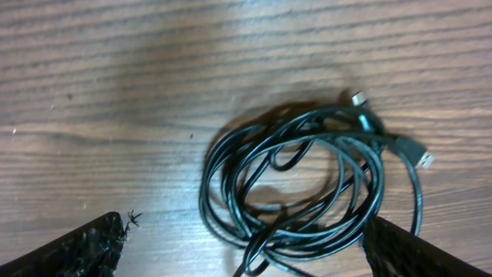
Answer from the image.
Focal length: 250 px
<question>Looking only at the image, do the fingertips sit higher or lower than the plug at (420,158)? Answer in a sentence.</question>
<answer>The fingertips are lower in the image.</answer>
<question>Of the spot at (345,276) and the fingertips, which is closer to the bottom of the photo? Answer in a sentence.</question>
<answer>The spot at (345,276) is closer to the bottom edge than the fingertips.</answer>
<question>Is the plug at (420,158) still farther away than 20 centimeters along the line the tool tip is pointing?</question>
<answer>No.</answer>
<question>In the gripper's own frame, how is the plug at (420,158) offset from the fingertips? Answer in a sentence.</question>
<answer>The hand-frame displacement from the fingertips to the plug at (420,158) is 13.2 centimeters to the right, 2.3 centimeters down and 9.0 centimeters forward.</answer>
